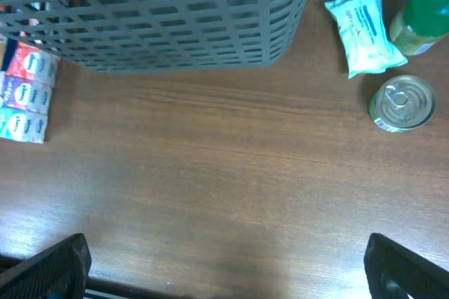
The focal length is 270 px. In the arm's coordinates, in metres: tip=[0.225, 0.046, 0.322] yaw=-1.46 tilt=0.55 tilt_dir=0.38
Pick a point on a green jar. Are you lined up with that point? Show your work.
Green jar: pixel (429, 17)
Where the gripper would land: (265, 193)
Gap right in the picture ≈ 0.206 m
Gap up in the picture ≈ 0.221 m
Picture right, in the arm's axes = (cos(yaw), sin(yaw)) = (cos(-1.46), sin(-1.46)) = (0.111, -0.994)
Picture up, in the arm's axes = (-sin(yaw), cos(yaw)) = (0.994, 0.111)
Move = gap right * picture right + gap up * picture up = 0.206 * (0.111, -0.994) + 0.221 * (0.994, 0.111) = (0.243, -0.180) m
Target = tip + move = (0.225, 0.046) + (0.243, -0.180) = (0.468, -0.134) m
Length of the move = sqrt(0.243^2 + (-0.180)^2) = 0.302 m
Lined up (within 0.02 m)? 0.302 >= 0.02, so no
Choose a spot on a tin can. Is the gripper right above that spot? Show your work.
Tin can: pixel (403, 100)
Where the gripper would land: (265, 193)
Gap right in the picture ≈ 0.193 m
Gap up in the picture ≈ 0.131 m
Picture right, in the arm's axes = (cos(yaw), sin(yaw)) = (cos(-1.46), sin(-1.46)) = (0.111, -0.994)
Picture up, in the arm's axes = (-sin(yaw), cos(yaw)) = (0.994, 0.111)
Move = gap right * picture right + gap up * picture up = 0.193 * (0.111, -0.994) + 0.131 * (0.994, 0.111) = (0.152, -0.177) m
Target = tip + move = (0.225, 0.046) + (0.152, -0.177) = (0.377, -0.131) m
Length of the move = sqrt(0.152^2 + (-0.177)^2) = 0.233 m
Lined up (within 0.02 m)? 0.233 >= 0.02, so no
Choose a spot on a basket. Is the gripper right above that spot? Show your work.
Basket: pixel (115, 36)
Where the gripper would land: (265, 193)
Gap right in the picture ≈ -0.160 m
Gap up in the picture ≈ 0.183 m
Picture right, in the arm's axes = (cos(yaw), sin(yaw)) = (cos(-1.46), sin(-1.46)) = (0.111, -0.994)
Picture up, in the arm's axes = (-sin(yaw), cos(yaw)) = (0.994, 0.111)
Move = gap right * picture right + gap up * picture up = -0.160 * (0.111, -0.994) + 0.183 * (0.994, 0.111) = (0.164, 0.179) m
Target = tip + move = (0.225, 0.046) + (0.164, 0.179) = (0.389, 0.225) m
Length of the move = sqrt(0.164^2 + 0.179^2) = 0.243 m
Lined up (within 0.02 m)? 0.243 >= 0.02, so no
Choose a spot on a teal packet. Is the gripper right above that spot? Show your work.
Teal packet: pixel (374, 55)
Where the gripper would land: (265, 193)
Gap right in the picture ≈ 0.160 m
Gap up in the picture ≈ 0.200 m
Picture right, in the arm's axes = (cos(yaw), sin(yaw)) = (cos(-1.46), sin(-1.46)) = (0.111, -0.994)
Picture up, in the arm's axes = (-sin(yaw), cos(yaw)) = (0.994, 0.111)
Move = gap right * picture right + gap up * picture up = 0.160 * (0.111, -0.994) + 0.200 * (0.994, 0.111) = (0.217, -0.137) m
Target = tip + move = (0.225, 0.046) + (0.217, -0.137) = (0.442, -0.091) m
Length of the move = sqrt(0.217^2 + (-0.137)^2) = 0.257 m
Lined up (within 0.02 m)? 0.257 >= 0.02, so no
